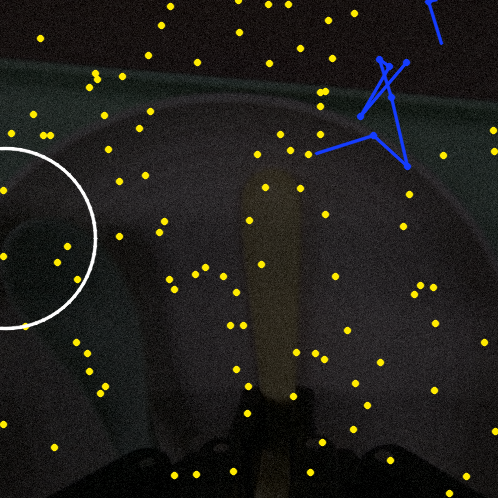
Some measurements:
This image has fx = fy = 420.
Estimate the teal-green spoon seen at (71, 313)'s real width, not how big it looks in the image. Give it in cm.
Roughly 3.3cm

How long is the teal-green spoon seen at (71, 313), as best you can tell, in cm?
Roughly 7.3cm

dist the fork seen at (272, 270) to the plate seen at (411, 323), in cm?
Roughly 5.9cm

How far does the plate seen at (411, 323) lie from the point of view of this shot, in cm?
Roughly 16.0cm

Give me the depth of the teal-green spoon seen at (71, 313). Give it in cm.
Roughly 14.2cm

